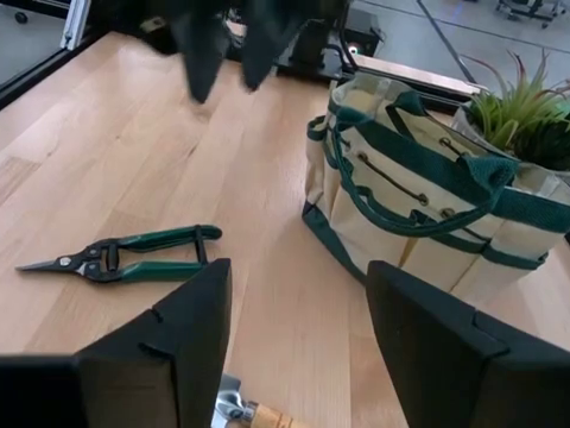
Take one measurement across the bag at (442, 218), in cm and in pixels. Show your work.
Real size ≈ 20.4 cm
Opposite edges: (308, 137), (529, 271)
Apparent size = √((529 − 308)² + (271 − 137)²) = 258 px
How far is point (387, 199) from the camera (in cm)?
29.4
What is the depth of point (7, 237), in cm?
32.4
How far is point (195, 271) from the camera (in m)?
0.32
